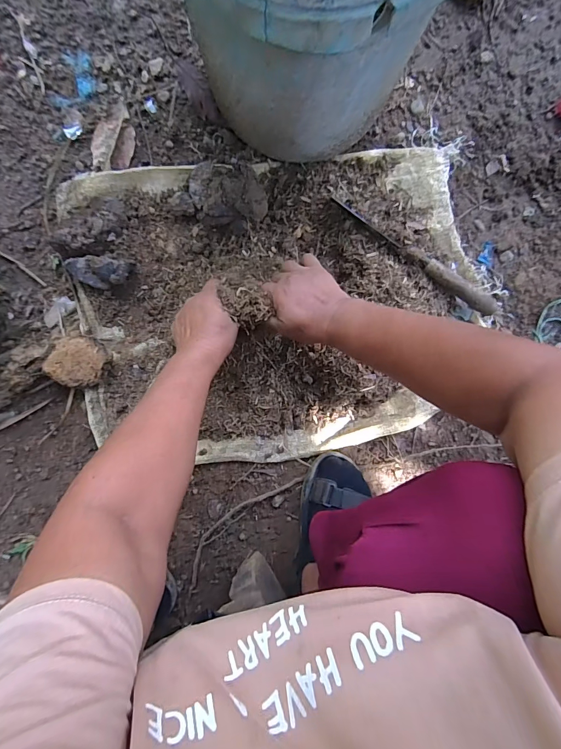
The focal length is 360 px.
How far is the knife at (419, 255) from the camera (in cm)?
52.9
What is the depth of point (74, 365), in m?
0.51
